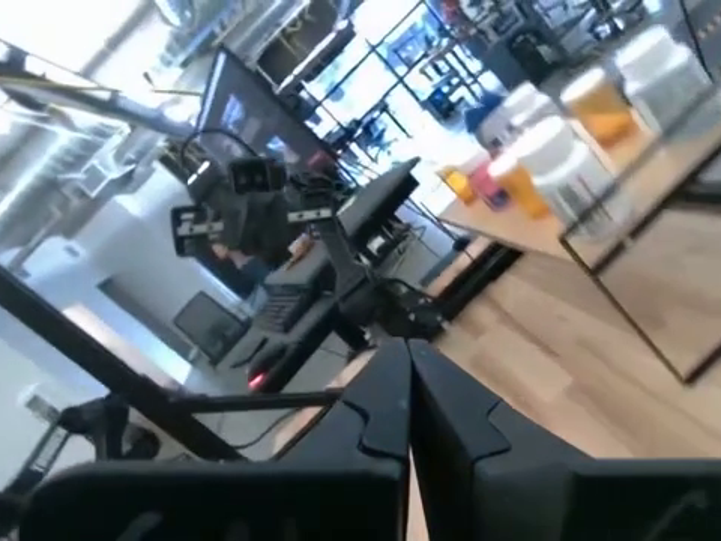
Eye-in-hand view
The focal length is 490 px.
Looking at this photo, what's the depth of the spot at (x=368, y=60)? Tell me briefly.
Around 413.4 cm.
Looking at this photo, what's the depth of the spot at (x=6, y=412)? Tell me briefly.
Around 375.7 cm.
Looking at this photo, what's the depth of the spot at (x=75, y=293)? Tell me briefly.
Around 428.8 cm.
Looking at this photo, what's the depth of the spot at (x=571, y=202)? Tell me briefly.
Around 37.4 cm.
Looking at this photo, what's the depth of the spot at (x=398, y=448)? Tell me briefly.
Around 6.2 cm.
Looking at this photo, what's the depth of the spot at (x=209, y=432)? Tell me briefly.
Around 79.4 cm.
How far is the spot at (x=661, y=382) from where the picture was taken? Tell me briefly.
It's roughly 42.8 cm from the lens.
